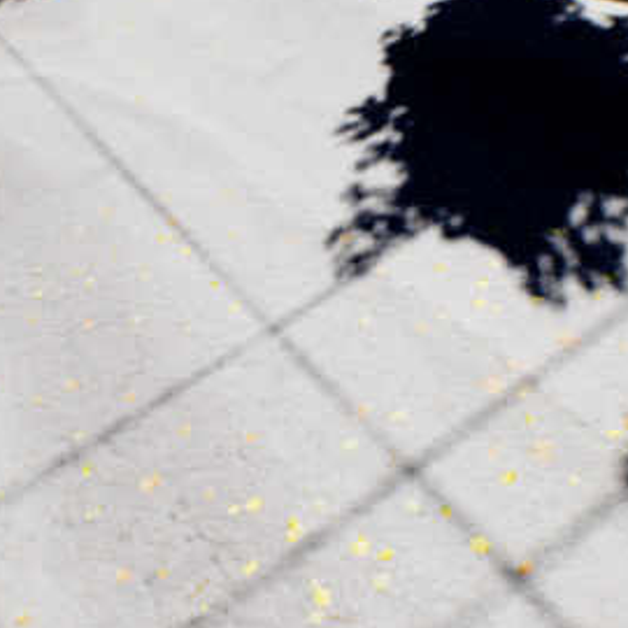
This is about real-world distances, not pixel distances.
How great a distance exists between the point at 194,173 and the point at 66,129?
3.04 meters

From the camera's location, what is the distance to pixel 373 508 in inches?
181

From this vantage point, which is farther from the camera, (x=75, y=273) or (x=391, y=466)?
(x=75, y=273)

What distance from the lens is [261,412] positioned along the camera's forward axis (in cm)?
540

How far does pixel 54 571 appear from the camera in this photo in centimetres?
494

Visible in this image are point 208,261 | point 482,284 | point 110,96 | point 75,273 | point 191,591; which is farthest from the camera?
point 110,96

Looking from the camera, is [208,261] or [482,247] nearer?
[482,247]

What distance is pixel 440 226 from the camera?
6.30 m

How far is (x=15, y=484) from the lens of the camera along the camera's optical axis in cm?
560

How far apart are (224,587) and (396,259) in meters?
2.93

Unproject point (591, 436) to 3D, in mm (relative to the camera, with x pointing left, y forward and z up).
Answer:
(-1643, 4541, -714)

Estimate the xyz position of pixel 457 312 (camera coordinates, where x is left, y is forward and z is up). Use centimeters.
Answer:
(-104, 555, 2)

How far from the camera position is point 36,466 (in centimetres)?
568

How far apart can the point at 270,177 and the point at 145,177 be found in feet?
5.65

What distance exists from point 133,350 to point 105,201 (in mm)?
2704

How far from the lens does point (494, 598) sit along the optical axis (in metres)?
4.03

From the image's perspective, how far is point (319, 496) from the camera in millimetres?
4770

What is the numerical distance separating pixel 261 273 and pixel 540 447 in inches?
116

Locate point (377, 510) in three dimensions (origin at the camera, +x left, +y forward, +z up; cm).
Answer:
(-38, 459, -118)

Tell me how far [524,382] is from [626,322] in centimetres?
82

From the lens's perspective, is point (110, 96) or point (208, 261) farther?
point (110, 96)

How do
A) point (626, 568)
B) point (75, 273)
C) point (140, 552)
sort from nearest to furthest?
point (626, 568) → point (140, 552) → point (75, 273)

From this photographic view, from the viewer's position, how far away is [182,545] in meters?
4.80
